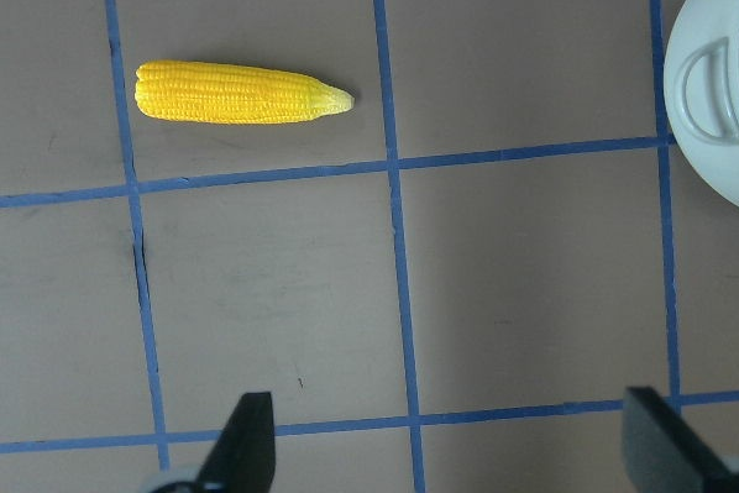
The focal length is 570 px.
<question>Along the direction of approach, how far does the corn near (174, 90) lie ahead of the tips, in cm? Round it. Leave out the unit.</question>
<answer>32</answer>
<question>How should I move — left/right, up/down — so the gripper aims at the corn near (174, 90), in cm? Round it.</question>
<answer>20 to the left, 11 up</answer>
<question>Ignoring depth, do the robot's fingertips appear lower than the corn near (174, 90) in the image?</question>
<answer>yes</answer>
